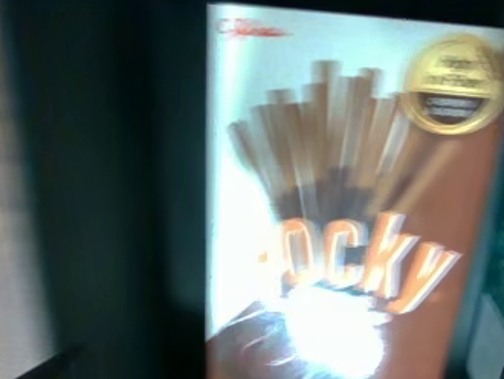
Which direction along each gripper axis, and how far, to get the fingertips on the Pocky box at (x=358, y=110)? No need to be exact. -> The move is 0.02 meters right, 0.04 meters up and 0.05 meters forward.
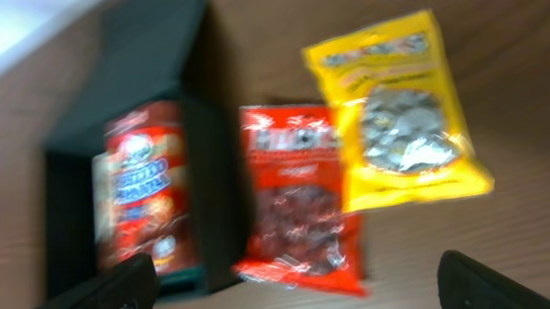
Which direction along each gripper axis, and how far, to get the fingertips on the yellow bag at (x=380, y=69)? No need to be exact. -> The move is 0.07 meters right, 0.04 meters up and 0.19 meters forward.
